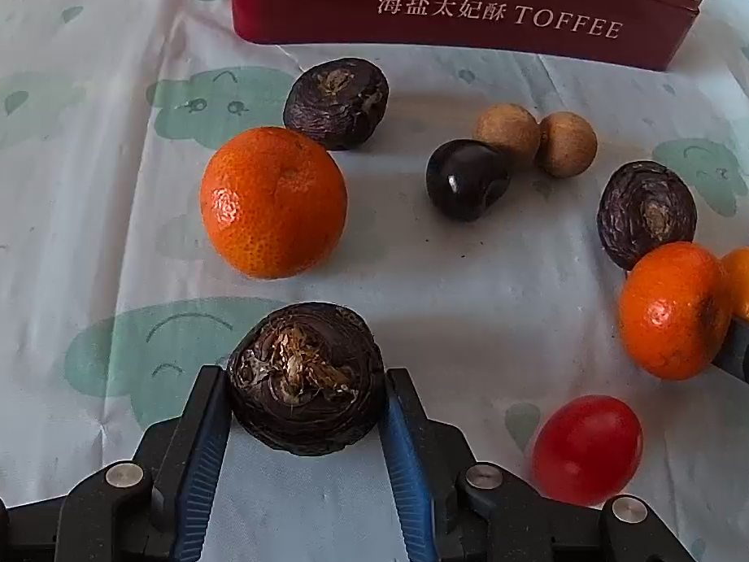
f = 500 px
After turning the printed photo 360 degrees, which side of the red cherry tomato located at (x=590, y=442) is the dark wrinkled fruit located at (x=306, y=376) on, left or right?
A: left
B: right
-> A
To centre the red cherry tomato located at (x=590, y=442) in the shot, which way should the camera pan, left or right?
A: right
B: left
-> A
